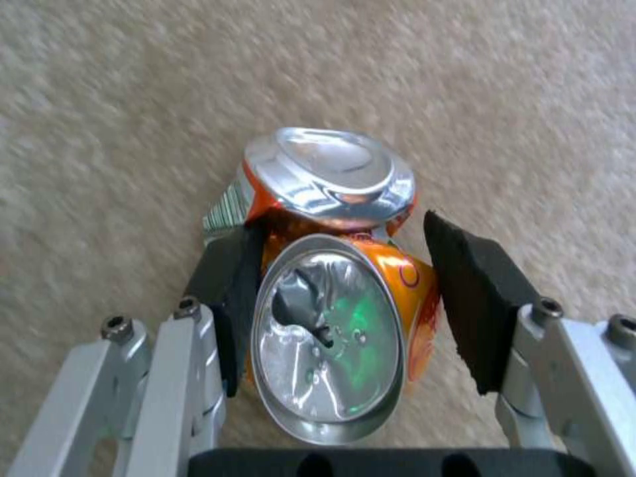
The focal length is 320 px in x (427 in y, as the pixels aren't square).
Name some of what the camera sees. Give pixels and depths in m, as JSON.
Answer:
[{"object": "crushed can", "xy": [332, 292], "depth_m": 0.112}]

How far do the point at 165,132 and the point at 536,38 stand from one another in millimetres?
241

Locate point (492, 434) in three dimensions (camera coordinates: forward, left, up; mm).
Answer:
(142, -77, -67)

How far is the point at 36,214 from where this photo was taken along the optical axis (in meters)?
0.113

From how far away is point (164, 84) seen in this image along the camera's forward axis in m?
0.137

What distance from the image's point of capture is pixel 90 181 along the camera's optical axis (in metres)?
0.120

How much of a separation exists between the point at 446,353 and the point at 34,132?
0.181 meters

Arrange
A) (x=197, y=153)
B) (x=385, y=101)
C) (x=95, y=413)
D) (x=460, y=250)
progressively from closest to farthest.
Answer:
1. (x=95, y=413)
2. (x=460, y=250)
3. (x=197, y=153)
4. (x=385, y=101)

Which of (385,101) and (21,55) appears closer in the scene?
(21,55)

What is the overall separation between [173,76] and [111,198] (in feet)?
0.157

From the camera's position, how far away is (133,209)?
122 mm

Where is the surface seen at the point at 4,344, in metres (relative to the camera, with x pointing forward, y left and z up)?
(0.102, 0.102, -0.026)

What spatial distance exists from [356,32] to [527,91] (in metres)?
0.117

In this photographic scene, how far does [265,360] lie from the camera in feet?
0.359

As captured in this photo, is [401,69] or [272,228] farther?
[401,69]

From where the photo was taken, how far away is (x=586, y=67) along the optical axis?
22.7 centimetres

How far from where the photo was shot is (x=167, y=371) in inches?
2.58

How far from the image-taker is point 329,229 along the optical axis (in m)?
0.116
